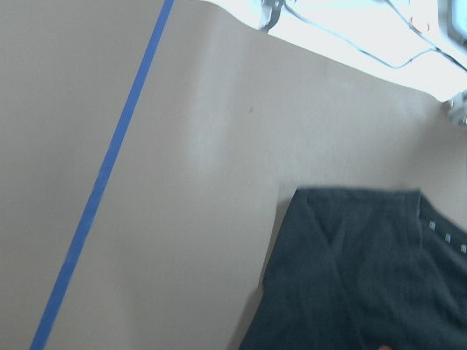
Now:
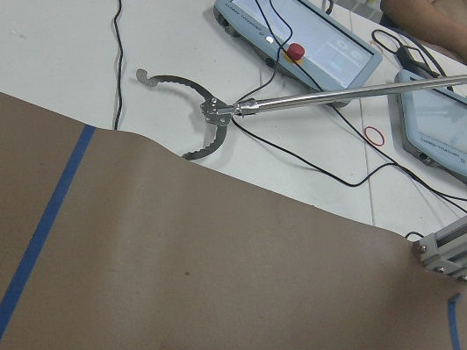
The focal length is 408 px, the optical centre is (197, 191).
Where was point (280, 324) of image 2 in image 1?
[324, 151]
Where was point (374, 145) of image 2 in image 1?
[419, 31]
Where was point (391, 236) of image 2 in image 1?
[424, 96]
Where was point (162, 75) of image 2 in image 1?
out of view
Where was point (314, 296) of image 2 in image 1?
[353, 135]
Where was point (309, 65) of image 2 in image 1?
out of view
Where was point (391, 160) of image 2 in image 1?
[434, 47]
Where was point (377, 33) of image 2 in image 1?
out of view
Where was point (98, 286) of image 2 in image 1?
[186, 113]
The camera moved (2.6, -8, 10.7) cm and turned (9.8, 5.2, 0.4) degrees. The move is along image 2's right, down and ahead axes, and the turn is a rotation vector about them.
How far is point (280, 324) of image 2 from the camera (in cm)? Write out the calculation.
In image 1: (324, 151)
Lens distortion: small
Corrected for the turn = (324, 151) rotated by (-9.8, -5.2, -0.4) degrees = (284, 220)
Shift in y = 220 - 324 = -104 px
Pixels from centre = 220 - 191 = 29 px
Depth = (focal length × move down - pixels from centre × move ahead) / shift = (408 × (-8) - 29 × 10.7) / (-104) = (-3264 - 310.3) / (-104) = -3574.3 / (-104) = 34.4 cm
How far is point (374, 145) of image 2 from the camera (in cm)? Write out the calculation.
In image 1: (419, 31)
Lens distortion: small
Corrected for the turn = (419, 31) rotated by (-9.8, -5.2, -0.4) degrees = (363, 111)
Shift in y = 111 - 145 = -34 px
Pixels from centre = 111 - 191 = -80 px
Depth = (focal length × move down - pixels from centre × move ahead) / shift = (408 × (-8) - (-80) × 10.7) / (-34) = (-3264 - (-856)) / (-34) = -2408 / (-34) = 70.8 cm
